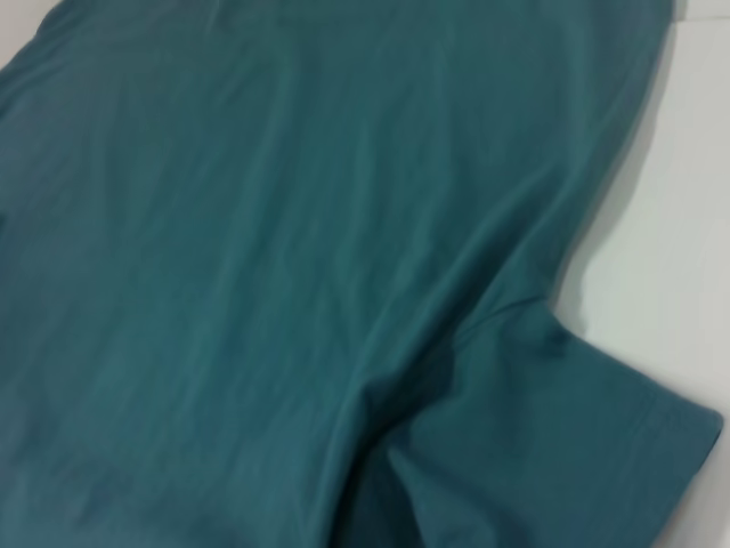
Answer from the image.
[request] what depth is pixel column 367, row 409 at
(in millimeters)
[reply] Around 242 mm.
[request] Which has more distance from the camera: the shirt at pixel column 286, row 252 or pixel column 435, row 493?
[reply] That would be the shirt at pixel column 286, row 252.
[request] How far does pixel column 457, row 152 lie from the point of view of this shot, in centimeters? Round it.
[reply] That's 33 cm.
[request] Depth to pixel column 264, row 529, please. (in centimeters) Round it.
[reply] I'd say 25 cm.
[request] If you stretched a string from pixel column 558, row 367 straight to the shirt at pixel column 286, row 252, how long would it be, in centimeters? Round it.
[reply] It comes to 15 cm.
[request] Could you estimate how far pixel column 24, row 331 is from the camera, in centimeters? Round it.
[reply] Looks like 38 cm.
